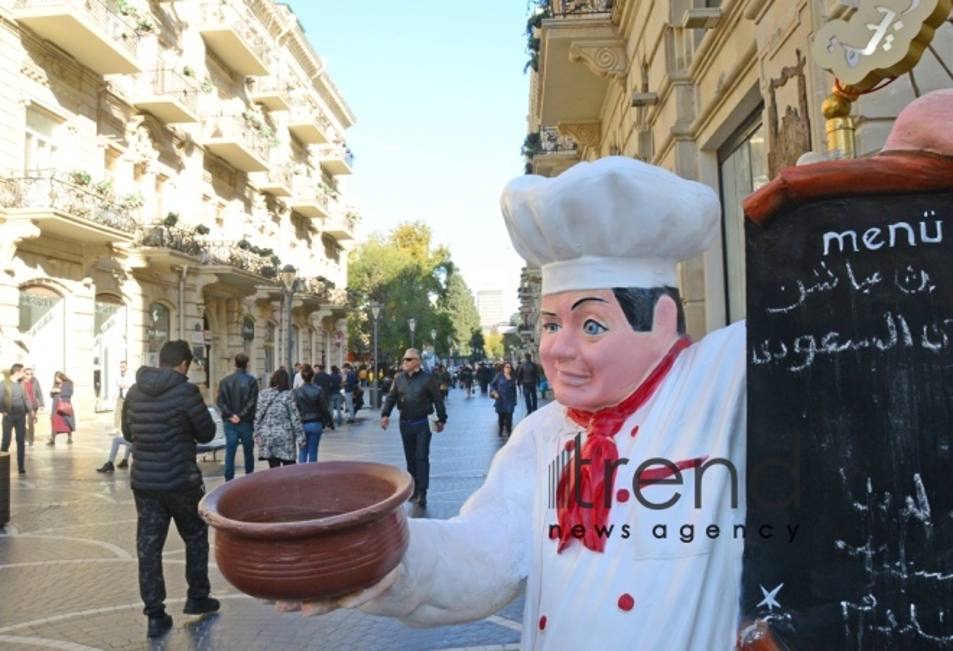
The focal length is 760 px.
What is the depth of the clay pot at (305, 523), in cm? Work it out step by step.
Opposite edges: (201, 517), (407, 517)
True size ~ 32.8 cm
Size in the image = 407 - 201 = 206 px
Distance = focal length * true size / size in the image = 760 * 32.8 / 206 = 121.0 cm
